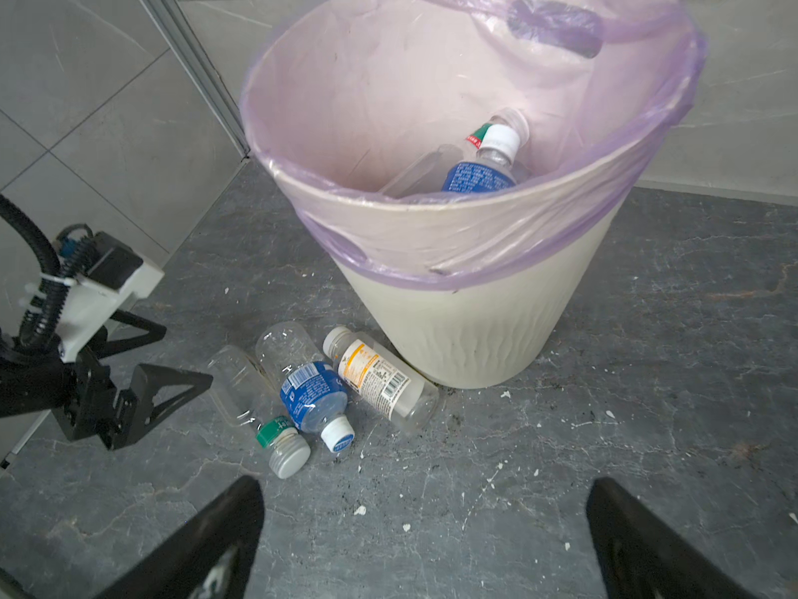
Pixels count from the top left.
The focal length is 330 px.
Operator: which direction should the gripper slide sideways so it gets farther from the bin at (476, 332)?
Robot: left
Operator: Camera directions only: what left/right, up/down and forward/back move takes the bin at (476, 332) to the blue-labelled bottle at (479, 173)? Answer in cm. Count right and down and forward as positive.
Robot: [0.2, -11.2, 0.1]
